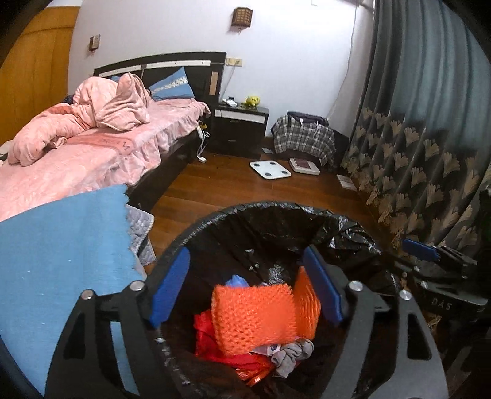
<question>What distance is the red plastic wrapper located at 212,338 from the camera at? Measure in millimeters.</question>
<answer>193 mm, roughly.</answer>
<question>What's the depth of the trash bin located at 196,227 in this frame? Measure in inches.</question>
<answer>Roughly 10.3 in from the viewpoint.</answer>
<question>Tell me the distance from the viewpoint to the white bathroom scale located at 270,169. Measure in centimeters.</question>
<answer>163.5 cm or so.</answer>
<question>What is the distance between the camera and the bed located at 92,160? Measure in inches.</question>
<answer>21.0 in from the camera.</answer>
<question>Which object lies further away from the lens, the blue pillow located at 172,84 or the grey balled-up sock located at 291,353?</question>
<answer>Farther: the blue pillow</answer>
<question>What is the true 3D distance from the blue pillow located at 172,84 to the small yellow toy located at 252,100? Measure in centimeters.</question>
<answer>I get 82.2 cm.</answer>
